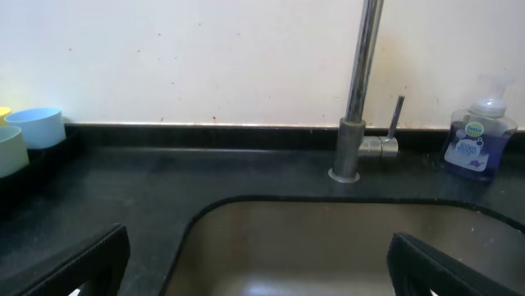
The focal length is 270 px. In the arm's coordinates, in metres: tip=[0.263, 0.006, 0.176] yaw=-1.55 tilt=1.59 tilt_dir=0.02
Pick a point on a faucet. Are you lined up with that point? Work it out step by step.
Faucet: at (356, 145)
Spot straight below the gripper: below the image
Error right in the image ≈ 0.137 m
Error up in the image ≈ 0.293 m
Image right, in the arm's axes = (cos(yaw), sin(yaw)) = (cos(-1.55), sin(-1.55)) = (0.021, -1.000)
Image up, in the arm's axes = (-sin(yaw), cos(yaw)) = (1.000, 0.021)
Move = error right * image right + error up * image up = 0.137 * (0.021, -1.000) + 0.293 * (1.000, 0.021) = (0.296, -0.131) m
Goal = tip + move = (0.263, 0.006) + (0.296, -0.131) = (0.559, -0.125) m
Length of the move = sqrt(0.296^2 + (-0.131)^2) = 0.324 m
Lined up (within 0.02 m)? 0.324 >= 0.02, so no
